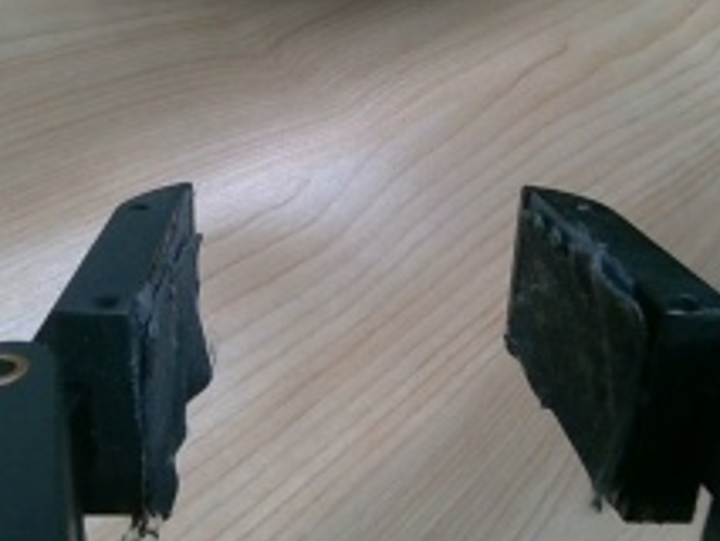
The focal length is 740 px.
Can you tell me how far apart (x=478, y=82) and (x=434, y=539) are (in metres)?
0.172

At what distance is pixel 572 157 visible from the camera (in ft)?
0.964

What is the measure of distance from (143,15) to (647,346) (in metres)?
0.207

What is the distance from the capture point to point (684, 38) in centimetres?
36.9

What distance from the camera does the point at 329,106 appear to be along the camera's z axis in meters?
0.251

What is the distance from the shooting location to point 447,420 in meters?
0.219

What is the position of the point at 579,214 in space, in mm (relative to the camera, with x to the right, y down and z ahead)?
(28, -7, 98)

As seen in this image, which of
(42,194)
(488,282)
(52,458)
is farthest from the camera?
(488,282)

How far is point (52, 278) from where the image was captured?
0.184m

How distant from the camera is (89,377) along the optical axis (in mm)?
74

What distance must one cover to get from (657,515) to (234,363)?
0.129 meters

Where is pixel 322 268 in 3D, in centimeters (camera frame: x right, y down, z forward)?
(-1.2, -0.1, 22.2)

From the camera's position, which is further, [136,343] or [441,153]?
[441,153]

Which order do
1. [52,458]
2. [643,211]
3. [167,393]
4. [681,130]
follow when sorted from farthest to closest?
[681,130] → [643,211] → [167,393] → [52,458]

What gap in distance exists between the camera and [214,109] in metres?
0.229

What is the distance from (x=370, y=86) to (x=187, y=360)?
0.186 meters

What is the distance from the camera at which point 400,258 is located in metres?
0.236

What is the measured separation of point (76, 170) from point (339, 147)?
0.087 metres

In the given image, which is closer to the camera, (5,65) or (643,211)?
(5,65)

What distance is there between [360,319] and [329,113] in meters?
0.075

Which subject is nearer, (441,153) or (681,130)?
(441,153)

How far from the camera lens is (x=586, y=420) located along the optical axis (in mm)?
90

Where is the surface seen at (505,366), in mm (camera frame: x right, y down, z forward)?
(44, 30, 236)
